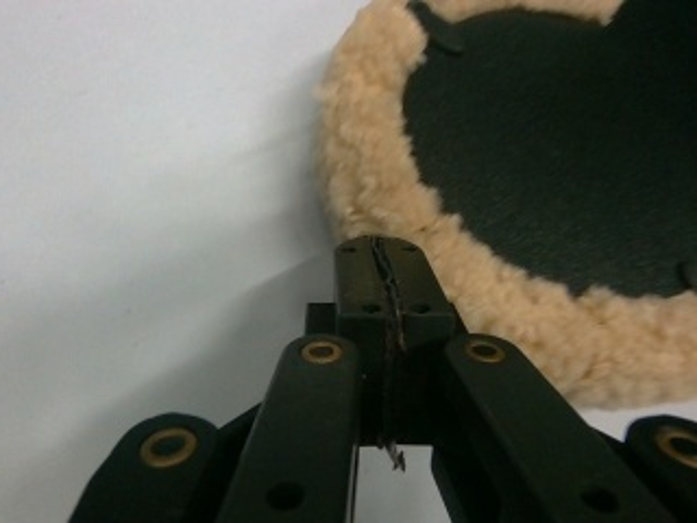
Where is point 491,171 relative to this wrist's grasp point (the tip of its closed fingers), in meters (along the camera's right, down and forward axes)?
(0.032, -0.031, 0.011)

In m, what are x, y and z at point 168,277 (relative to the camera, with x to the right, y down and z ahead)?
(-0.045, 0.004, 0.116)

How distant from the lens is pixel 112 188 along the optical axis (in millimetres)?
123

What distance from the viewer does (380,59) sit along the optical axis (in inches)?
4.93

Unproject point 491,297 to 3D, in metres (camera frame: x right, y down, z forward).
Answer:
(0.033, 0.008, 0.110)

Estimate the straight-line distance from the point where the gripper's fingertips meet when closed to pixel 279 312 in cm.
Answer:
2.3

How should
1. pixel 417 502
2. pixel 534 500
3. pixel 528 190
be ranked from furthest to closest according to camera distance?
pixel 528 190
pixel 417 502
pixel 534 500

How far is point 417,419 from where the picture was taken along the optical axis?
0.258 feet

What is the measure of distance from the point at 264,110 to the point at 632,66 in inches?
4.50

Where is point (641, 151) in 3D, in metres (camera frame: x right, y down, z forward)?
(0.083, -0.031, 0.136)

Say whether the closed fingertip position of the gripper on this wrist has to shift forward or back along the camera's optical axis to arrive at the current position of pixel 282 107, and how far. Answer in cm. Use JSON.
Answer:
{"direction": "forward", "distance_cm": 2.9}

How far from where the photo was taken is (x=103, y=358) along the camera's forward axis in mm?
106

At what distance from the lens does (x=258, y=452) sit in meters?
0.053

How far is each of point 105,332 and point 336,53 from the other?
0.300ft

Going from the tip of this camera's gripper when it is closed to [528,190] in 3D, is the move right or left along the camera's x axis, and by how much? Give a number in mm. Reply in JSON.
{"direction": "right", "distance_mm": 41}

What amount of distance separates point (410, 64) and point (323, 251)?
0.056 m

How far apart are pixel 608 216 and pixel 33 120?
0.158 m

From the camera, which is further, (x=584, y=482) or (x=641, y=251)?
(x=641, y=251)

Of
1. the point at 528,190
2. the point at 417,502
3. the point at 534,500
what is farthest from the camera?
the point at 528,190

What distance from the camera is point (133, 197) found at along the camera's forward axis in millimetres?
123

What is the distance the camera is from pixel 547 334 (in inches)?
4.29

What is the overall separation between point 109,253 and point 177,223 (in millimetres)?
18

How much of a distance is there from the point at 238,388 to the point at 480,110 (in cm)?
9.7

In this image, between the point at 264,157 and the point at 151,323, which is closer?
the point at 151,323

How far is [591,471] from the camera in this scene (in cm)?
5.1

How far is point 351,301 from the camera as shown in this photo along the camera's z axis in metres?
0.079

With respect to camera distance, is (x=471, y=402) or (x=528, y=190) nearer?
(x=471, y=402)
